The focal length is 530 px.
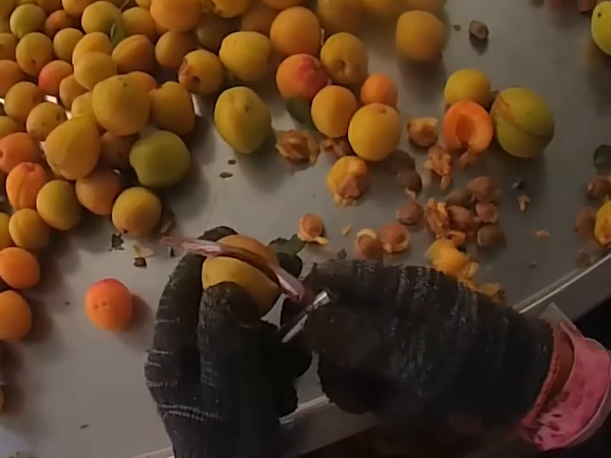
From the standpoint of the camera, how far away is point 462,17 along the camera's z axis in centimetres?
45.7

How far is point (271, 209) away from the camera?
44.7cm

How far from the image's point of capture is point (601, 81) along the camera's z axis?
414 millimetres

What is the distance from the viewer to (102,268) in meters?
0.444

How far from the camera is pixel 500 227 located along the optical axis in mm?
398

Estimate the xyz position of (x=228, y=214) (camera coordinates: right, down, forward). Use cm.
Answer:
(-6.5, -1.2, 44.6)

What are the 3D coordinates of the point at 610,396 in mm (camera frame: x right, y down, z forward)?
(172, 92, 245)

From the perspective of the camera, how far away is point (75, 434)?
0.389 metres

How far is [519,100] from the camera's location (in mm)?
370

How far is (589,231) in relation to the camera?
1.265ft

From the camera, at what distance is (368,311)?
241mm

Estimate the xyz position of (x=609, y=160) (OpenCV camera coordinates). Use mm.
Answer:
(264, -48, 396)
